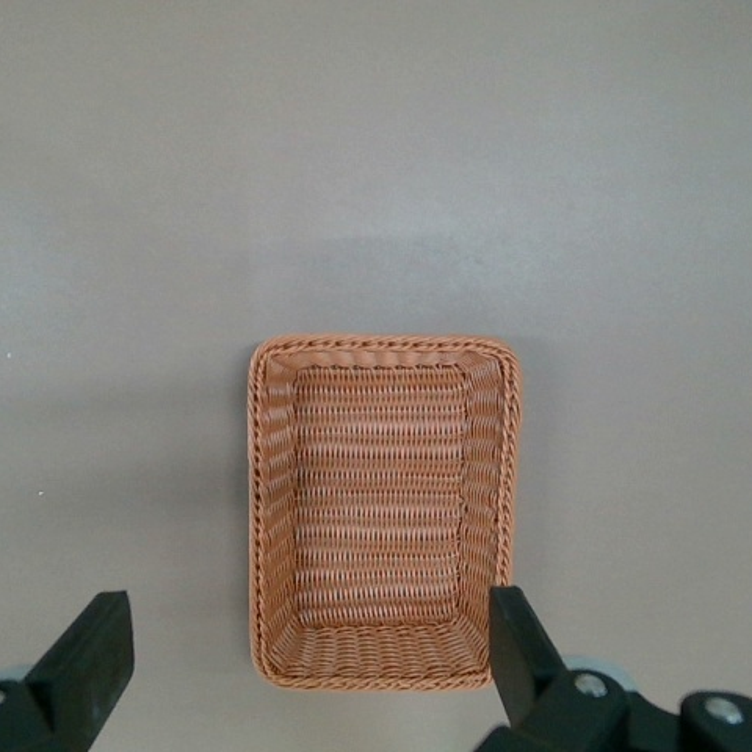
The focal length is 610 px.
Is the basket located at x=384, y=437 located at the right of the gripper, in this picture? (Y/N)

Y

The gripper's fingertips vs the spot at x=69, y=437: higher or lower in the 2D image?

lower

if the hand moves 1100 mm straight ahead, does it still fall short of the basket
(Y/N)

N

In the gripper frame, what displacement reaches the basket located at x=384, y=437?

48 mm right, then 50 mm down, then 438 mm forward

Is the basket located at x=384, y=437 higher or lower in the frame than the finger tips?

higher

